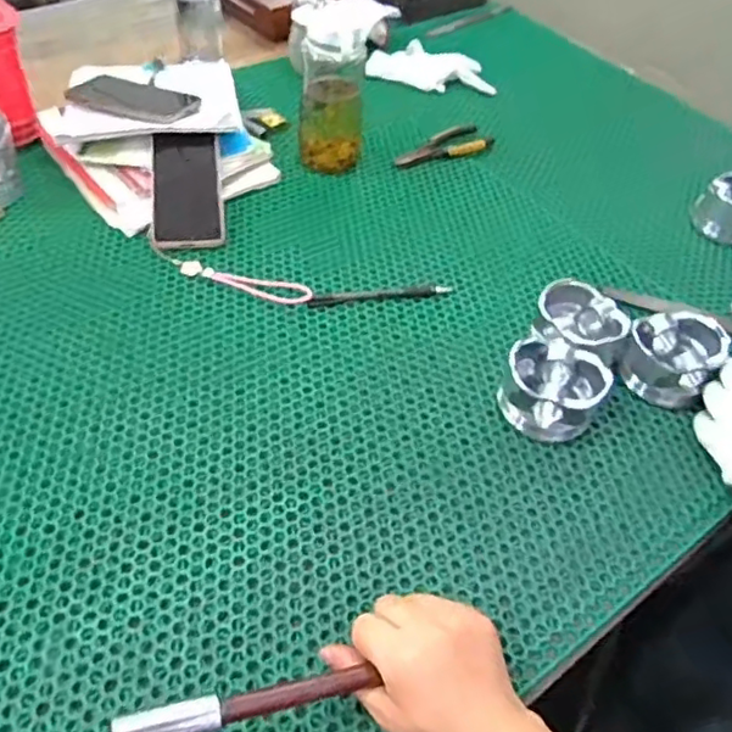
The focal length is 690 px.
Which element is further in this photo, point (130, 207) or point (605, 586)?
point (130, 207)

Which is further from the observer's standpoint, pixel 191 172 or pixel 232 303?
pixel 191 172

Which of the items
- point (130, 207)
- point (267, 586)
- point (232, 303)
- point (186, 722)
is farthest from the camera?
point (130, 207)

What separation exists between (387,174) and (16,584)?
627 mm

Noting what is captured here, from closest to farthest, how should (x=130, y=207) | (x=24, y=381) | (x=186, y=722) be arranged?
1. (x=186, y=722)
2. (x=24, y=381)
3. (x=130, y=207)

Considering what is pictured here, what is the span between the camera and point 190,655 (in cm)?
46.6

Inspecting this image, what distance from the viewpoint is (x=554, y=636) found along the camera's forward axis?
1.625 ft

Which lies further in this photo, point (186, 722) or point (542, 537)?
point (542, 537)

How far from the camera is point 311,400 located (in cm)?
62.4

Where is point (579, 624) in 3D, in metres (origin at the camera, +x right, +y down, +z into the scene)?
(0.154, 0.187, 0.502)

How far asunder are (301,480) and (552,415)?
21.9 cm

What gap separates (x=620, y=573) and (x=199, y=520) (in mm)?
328

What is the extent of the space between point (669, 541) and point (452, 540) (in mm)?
174

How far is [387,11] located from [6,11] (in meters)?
0.551

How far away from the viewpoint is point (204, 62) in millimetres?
993

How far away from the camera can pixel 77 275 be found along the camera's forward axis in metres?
0.717

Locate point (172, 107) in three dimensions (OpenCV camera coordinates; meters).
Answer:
(-0.234, -0.311, 0.824)

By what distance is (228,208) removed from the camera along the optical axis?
80.9cm

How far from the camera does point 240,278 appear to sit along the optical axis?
722 millimetres

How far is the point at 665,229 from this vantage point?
841 mm

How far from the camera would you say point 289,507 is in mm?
547

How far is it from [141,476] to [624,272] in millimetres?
557

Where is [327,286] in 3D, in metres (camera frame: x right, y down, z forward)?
(-0.043, -0.084, 0.729)
